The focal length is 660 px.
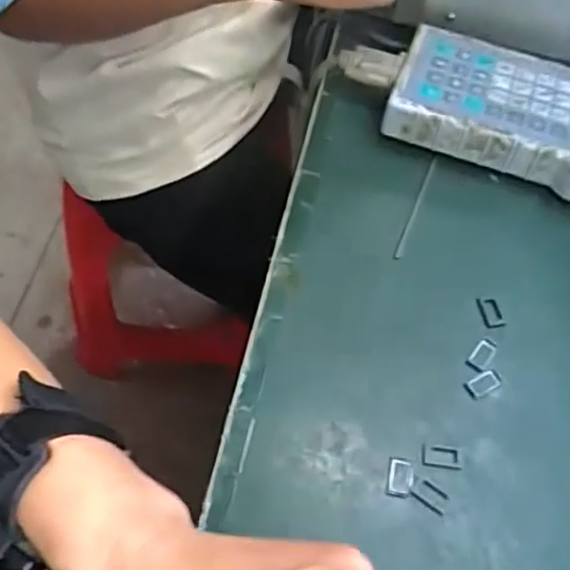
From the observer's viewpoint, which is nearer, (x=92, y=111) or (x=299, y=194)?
(x=299, y=194)

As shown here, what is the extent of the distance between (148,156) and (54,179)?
0.786m

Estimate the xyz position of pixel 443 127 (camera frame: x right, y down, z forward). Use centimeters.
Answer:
(10.3, -10.1, 43.0)

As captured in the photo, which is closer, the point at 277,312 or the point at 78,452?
the point at 78,452

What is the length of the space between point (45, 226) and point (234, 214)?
2.786ft

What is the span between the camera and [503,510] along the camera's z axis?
326mm

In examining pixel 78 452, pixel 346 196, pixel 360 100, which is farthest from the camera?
pixel 360 100

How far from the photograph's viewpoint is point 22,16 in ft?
1.746

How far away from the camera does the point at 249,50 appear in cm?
64.1

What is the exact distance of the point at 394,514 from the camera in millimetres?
323

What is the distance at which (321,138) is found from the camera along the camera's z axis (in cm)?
46.2

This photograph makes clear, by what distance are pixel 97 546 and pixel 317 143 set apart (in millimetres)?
316

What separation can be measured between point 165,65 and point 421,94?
0.269m

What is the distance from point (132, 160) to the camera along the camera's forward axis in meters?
0.652

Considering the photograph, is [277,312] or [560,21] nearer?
[277,312]

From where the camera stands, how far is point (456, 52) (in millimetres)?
469

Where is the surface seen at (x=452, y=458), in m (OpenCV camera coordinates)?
(0.088, 0.091, 0.337)

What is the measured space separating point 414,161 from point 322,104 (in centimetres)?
8.3

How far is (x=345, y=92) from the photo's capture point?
0.470 metres

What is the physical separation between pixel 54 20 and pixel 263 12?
0.655ft

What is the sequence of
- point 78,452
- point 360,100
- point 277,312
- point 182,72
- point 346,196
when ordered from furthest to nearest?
point 182,72 → point 360,100 → point 346,196 → point 277,312 → point 78,452

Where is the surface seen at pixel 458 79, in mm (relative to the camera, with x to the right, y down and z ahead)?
(118, -138, 453)

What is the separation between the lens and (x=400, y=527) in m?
0.320
